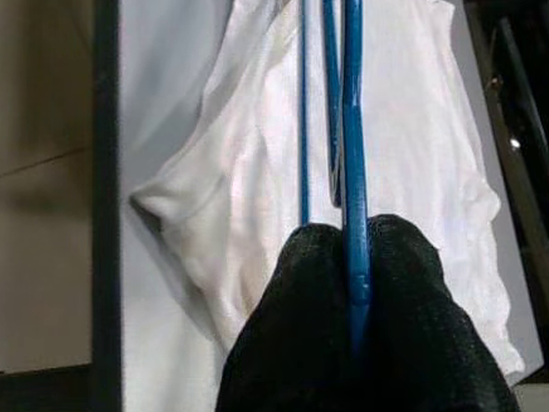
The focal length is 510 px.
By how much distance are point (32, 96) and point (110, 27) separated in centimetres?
85.7

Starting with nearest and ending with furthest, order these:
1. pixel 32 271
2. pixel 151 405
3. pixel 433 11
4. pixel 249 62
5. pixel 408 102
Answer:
pixel 151 405
pixel 249 62
pixel 408 102
pixel 433 11
pixel 32 271

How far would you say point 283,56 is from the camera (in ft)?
0.944

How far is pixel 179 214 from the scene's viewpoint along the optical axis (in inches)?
7.65

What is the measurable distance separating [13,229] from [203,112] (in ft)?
2.570

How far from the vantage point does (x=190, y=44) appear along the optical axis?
0.234 metres

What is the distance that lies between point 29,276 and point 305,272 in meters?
0.925

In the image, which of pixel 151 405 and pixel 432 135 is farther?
pixel 432 135

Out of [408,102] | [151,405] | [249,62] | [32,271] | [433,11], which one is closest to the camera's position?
[151,405]

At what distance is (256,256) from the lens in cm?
22.2

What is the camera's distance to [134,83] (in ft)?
0.675

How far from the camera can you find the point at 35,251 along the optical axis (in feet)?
2.988

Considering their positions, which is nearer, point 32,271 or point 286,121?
point 286,121

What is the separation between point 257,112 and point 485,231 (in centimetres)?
41.4

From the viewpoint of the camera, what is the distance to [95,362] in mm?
198

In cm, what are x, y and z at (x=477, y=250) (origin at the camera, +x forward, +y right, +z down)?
(53.5, 21.7, 4.7)

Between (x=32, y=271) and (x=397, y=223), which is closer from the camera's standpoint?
(x=397, y=223)

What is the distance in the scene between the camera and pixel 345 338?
2.61 inches

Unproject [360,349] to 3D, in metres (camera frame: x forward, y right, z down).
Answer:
(0.069, 0.012, 0.019)

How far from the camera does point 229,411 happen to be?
0.064m

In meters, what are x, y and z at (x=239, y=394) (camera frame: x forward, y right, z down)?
(0.064, -0.004, 0.023)

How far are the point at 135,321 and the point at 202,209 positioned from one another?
0.048 metres

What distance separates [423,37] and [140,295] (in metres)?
0.483
